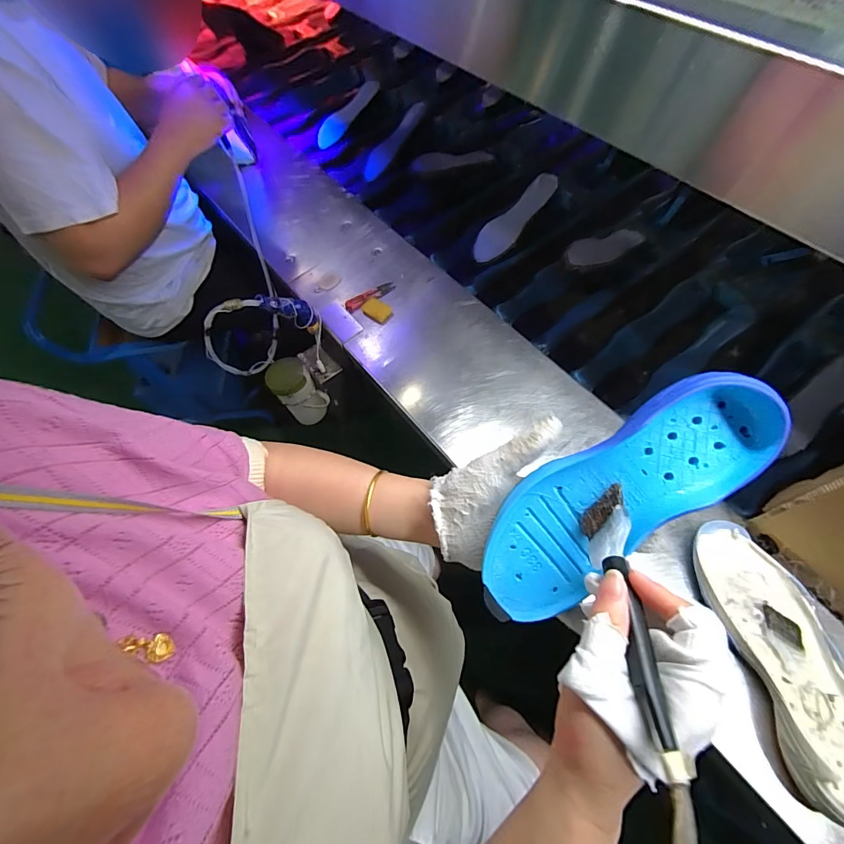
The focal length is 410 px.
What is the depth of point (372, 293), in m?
0.755
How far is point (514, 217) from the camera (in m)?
0.835
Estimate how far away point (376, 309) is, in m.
0.736
